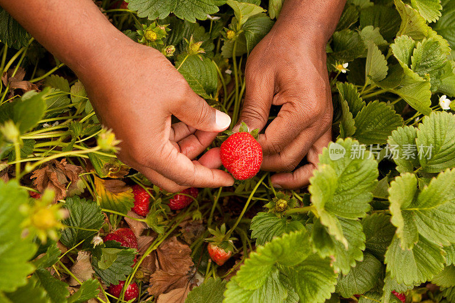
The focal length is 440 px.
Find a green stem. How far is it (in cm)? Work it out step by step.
Location: (244, 207)
Endpoints: (226, 239), (265, 173)
Span in pixels = √((265 − 226)² + (239 − 173)²) = 77 px
Real span ≈ 6.2 cm
Distance from the camera = focal length × real span / span in pixels = 440 × 6.2 / 77 = 35.4 cm
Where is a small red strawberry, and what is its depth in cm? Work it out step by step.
Location: (242, 154)
Endpoints: (242, 123), (245, 179)
Span in pixels = √((245 − 242)² + (179 − 123)²) = 56 px
Real span ≈ 3.9 cm
Distance from the camera = focal length × real span / span in pixels = 440 × 3.9 / 56 = 30.6 cm
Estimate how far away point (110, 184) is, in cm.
37.9
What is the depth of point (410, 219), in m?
0.294
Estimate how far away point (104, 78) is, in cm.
28.6
